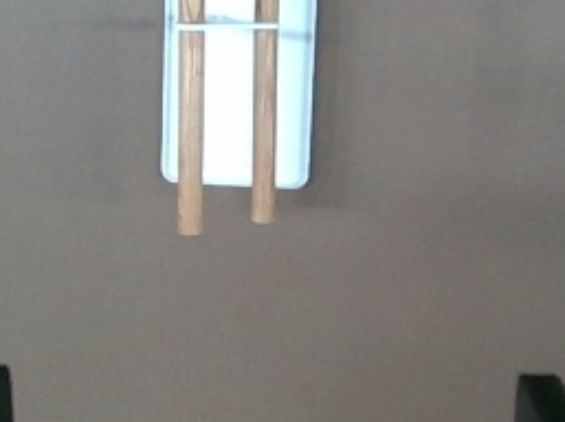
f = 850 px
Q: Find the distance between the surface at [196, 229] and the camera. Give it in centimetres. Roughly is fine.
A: Roughly 51 cm.
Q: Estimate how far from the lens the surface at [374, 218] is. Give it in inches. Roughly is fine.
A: Roughly 25 in.
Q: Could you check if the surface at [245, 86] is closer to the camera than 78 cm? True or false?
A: True.
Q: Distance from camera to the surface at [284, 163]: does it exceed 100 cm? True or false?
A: False.
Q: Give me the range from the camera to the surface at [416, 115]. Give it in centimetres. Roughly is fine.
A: Roughly 60 cm.
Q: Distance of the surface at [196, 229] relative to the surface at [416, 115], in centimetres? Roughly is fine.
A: Roughly 19 cm.
